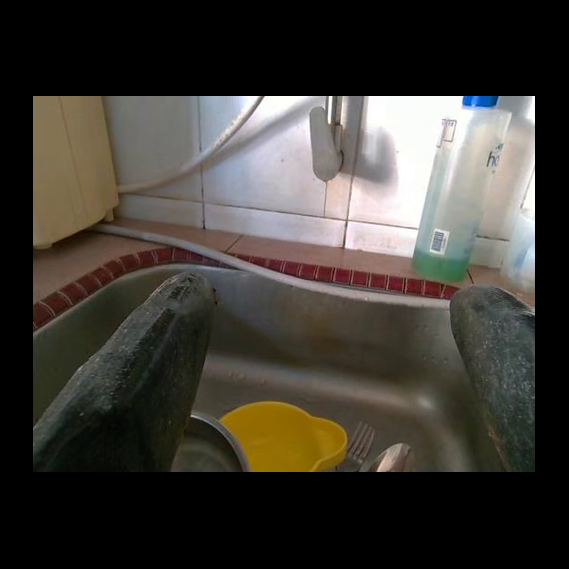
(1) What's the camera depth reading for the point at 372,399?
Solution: 0.429 meters from the camera.
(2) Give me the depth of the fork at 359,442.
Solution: 0.386 meters or so.
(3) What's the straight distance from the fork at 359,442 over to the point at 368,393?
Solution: Roughly 0.063 meters.
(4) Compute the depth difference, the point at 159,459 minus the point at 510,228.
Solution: -0.349 meters, approximately.
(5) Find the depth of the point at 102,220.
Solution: 0.479 meters or so.
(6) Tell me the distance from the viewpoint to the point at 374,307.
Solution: The point at 374,307 sits about 0.389 meters away.
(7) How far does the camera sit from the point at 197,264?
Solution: Roughly 0.429 meters.
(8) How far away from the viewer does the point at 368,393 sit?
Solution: Somewhere near 0.432 meters.
